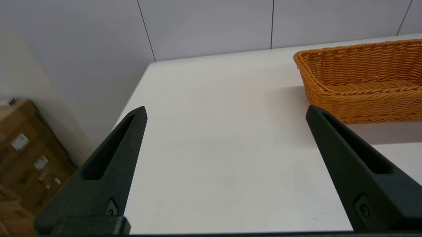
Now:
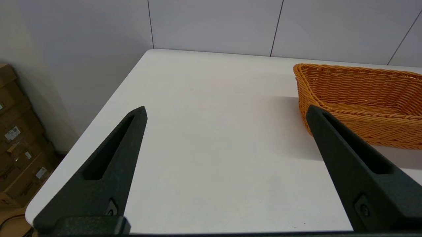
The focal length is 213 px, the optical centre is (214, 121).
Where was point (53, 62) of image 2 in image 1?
[66, 91]
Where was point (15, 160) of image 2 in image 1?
[48, 187]
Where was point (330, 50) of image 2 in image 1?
[332, 31]
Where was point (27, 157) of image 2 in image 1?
[57, 183]
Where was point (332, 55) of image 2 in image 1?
[334, 35]
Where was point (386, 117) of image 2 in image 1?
[397, 91]
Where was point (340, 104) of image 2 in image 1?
[349, 85]
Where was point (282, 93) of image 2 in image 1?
[287, 84]
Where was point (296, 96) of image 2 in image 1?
[301, 84]
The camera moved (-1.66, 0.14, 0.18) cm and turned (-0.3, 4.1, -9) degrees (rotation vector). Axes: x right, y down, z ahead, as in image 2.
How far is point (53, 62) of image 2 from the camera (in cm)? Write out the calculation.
Same point in image 1: (66, 91)
Lens distortion: small
With the camera's turn undone = (66, 91) rotated by (0.3, -4.1, 9) degrees = (49, 63)
Shift in x = 49 - 53 = -4 px, too small to triangulate
Depth by eye ~ 76.6 cm
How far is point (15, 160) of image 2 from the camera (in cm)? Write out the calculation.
Same point in image 1: (48, 187)
Lens distortion: small
With the camera's turn undone = (48, 187) rotated by (0.3, -4.1, 9) degrees = (13, 160)
Shift in x = 13 - 15 = -2 px, too small to triangulate
Depth by eye ~ 93.2 cm
